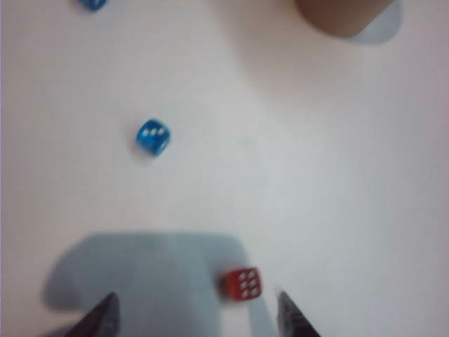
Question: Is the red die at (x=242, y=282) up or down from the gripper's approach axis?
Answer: For pointing at the red die at (x=242, y=282), the required vertical shift in the end effector's frame is down.

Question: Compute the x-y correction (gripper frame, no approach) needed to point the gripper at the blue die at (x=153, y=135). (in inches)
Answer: You'd move 1.0 in to the left and 0.8 in up.

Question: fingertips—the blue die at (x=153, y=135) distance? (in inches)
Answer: That's about 2.9 in.

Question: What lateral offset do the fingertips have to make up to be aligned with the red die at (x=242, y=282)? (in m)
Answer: Probably 0.014 m to the right.

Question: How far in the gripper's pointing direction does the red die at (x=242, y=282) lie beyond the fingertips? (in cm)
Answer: About 2.6 cm along the axis.

